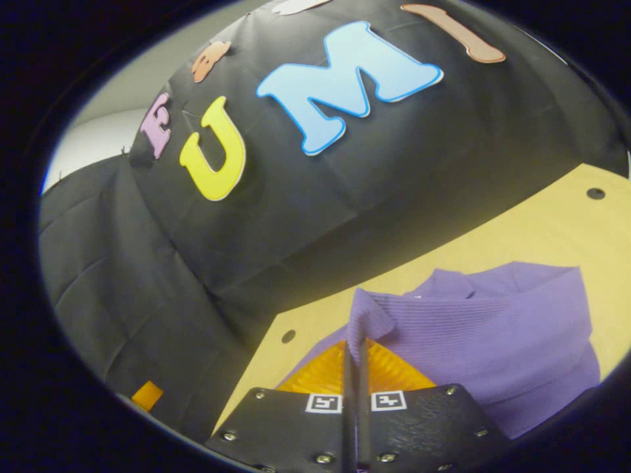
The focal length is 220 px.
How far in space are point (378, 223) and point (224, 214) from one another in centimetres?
46.0

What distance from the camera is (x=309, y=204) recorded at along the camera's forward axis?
0.497 meters

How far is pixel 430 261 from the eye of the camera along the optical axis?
0.423m

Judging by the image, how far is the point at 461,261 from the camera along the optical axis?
346 mm

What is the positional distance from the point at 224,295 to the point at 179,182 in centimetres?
56.8

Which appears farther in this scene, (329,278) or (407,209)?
(329,278)

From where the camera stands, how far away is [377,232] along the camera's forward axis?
1.546ft

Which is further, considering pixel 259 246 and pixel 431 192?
pixel 259 246

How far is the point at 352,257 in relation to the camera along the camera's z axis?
52.8cm

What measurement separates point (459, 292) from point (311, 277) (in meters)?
0.417

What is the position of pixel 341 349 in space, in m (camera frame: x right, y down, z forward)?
(0.013, 0.080, 0.115)

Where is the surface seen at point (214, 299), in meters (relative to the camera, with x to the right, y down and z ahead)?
(-0.504, 0.337, 0.907)

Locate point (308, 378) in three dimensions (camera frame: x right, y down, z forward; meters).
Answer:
(-0.007, 0.079, 0.082)

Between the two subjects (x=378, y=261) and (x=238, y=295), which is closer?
(x=378, y=261)

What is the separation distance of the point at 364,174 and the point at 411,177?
0.320ft

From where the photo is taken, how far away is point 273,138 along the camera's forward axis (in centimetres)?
45.1

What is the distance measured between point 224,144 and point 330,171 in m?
0.330

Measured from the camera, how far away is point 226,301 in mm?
870

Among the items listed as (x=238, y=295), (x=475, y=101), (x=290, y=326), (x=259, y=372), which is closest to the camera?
(x=475, y=101)

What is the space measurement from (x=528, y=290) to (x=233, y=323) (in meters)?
1.123

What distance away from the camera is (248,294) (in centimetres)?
78.5

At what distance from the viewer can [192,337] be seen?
0.931 metres

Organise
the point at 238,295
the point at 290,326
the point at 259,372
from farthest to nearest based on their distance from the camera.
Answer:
1. the point at 238,295
2. the point at 290,326
3. the point at 259,372
